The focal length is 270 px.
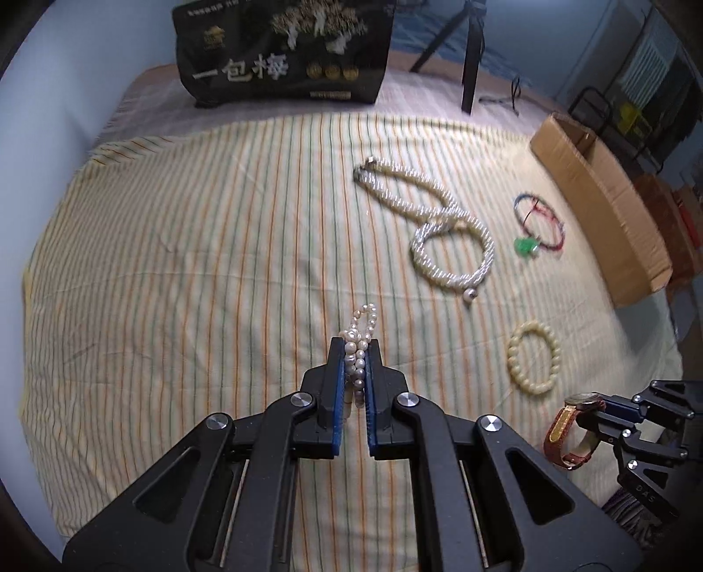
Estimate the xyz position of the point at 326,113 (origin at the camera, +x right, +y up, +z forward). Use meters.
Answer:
(-0.028, 0.178, 0.257)

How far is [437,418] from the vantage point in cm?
7.0

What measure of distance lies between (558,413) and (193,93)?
503 mm

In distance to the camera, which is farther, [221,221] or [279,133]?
[279,133]

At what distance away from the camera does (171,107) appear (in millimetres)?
247

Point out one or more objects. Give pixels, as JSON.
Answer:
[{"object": "small pearl strand", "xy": [360, 339]}]

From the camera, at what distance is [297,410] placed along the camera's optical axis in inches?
2.91

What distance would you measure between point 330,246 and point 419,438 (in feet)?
0.48

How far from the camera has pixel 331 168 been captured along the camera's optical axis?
0.22m

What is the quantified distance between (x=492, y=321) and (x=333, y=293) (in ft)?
0.39

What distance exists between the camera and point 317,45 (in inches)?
8.07

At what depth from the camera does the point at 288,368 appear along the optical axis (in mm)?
154

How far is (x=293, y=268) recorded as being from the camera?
0.18 m

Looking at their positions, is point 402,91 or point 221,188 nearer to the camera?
point 221,188

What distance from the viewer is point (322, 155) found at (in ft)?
0.73

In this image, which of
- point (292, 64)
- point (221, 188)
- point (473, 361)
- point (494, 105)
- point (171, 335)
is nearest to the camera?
point (171, 335)

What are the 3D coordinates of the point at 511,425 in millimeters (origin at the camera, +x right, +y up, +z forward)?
(118, -109, 152)

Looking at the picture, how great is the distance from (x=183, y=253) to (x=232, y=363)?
0.09m
